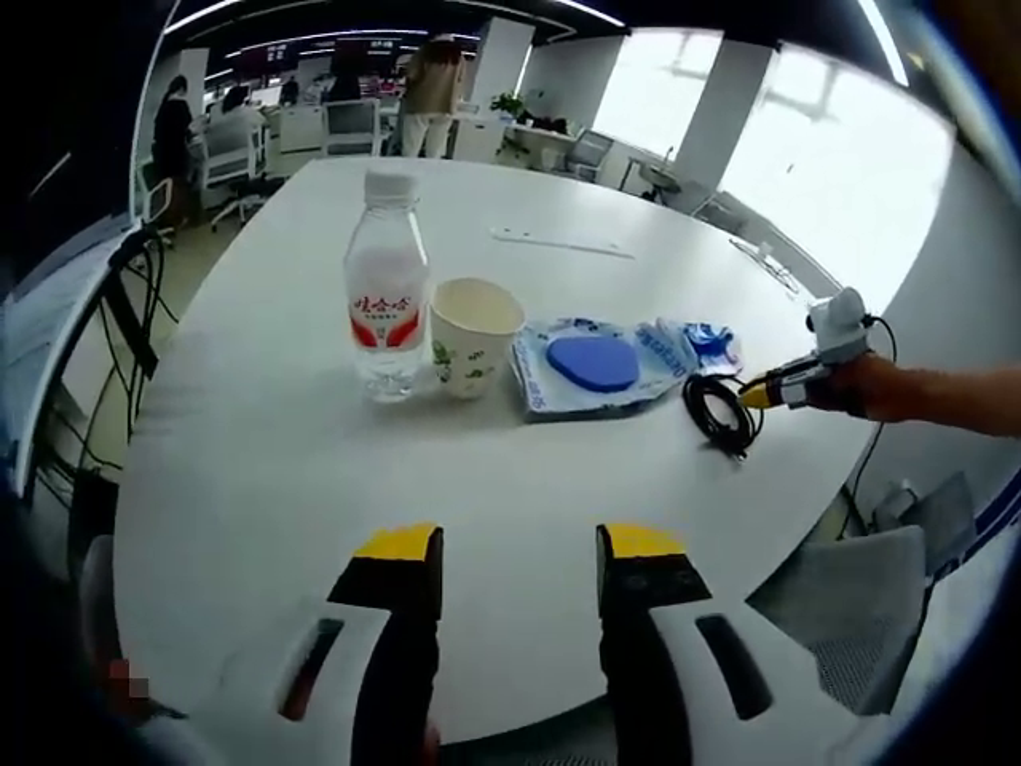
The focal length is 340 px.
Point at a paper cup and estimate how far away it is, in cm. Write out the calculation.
Pixel: (476, 318)
Edges: (477, 280), (477, 396)
Span in the image = 396 − 280 = 116 px
True span ≈ 9.6 cm
Distance from the camera = focal length × true span ÷ span in the image = 340 × 9.6 ÷ 116 = 28.1 cm
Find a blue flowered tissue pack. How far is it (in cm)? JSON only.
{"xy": [672, 350], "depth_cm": 36.9}
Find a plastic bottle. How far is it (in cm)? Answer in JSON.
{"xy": [385, 262], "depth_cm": 17.2}
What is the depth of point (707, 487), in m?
0.276
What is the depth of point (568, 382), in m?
0.318
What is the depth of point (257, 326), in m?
0.270
